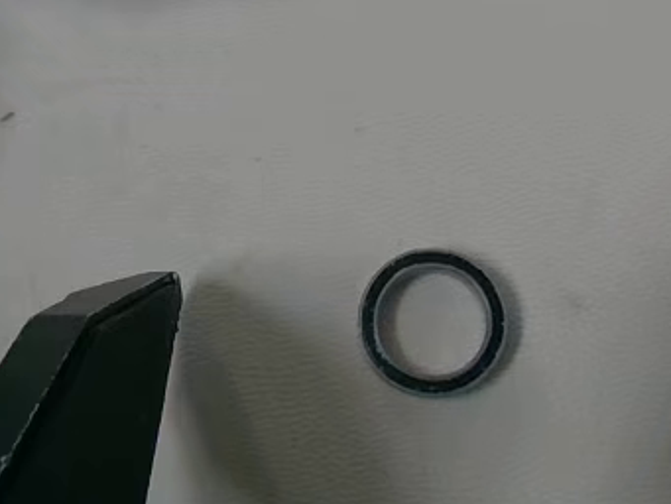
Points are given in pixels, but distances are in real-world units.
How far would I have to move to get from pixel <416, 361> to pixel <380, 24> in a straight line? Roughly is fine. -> Approximately 2 in.
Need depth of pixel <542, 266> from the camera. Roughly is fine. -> It's about 4 in away.
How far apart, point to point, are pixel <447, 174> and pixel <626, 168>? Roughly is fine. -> Roughly 1 in.
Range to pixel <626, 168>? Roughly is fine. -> Looks like 4 in.
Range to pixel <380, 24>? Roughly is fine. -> 5 in.
